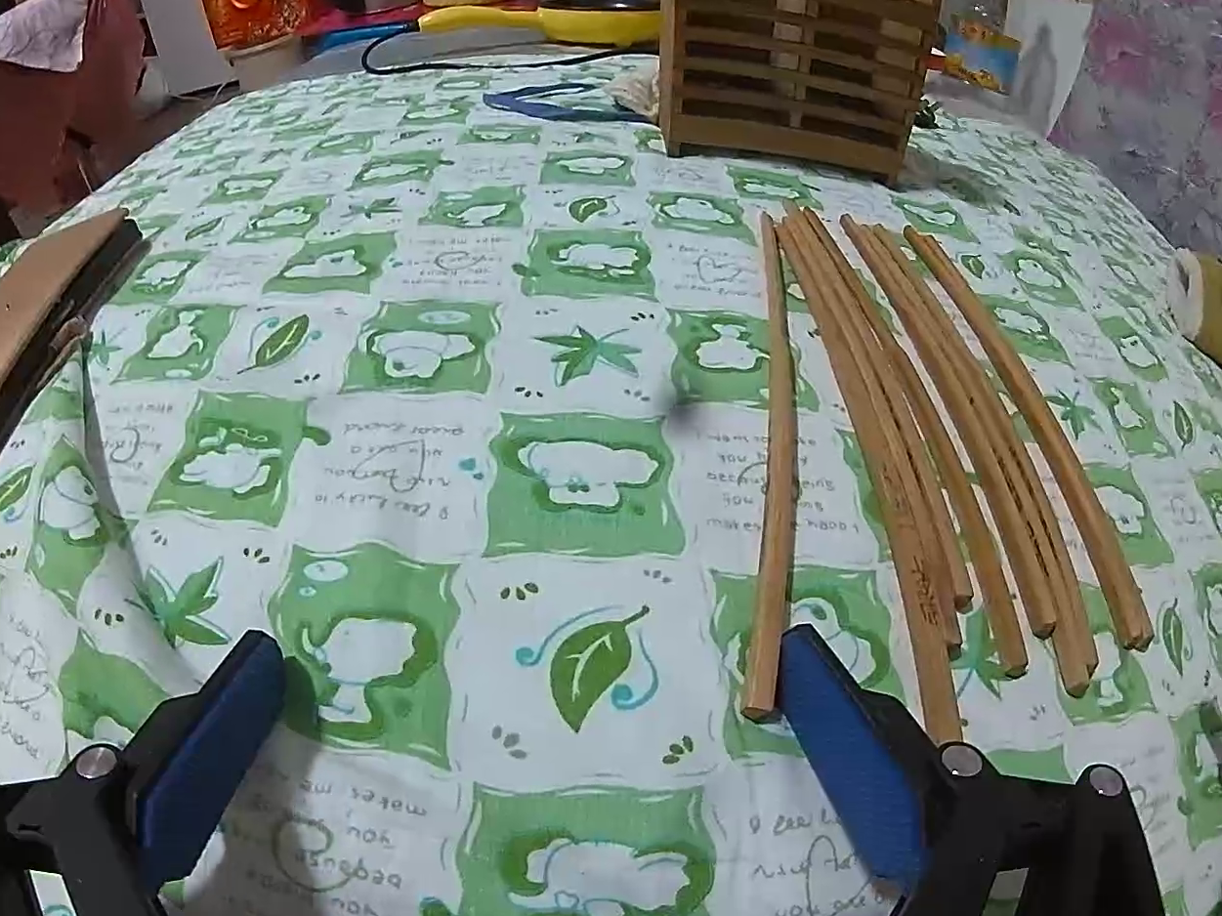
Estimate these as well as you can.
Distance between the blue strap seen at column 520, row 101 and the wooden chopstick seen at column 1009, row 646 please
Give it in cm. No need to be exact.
36

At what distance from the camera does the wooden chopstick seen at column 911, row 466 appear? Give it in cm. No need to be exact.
14

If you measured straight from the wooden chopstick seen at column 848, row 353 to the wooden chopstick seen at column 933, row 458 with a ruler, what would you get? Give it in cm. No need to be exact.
4

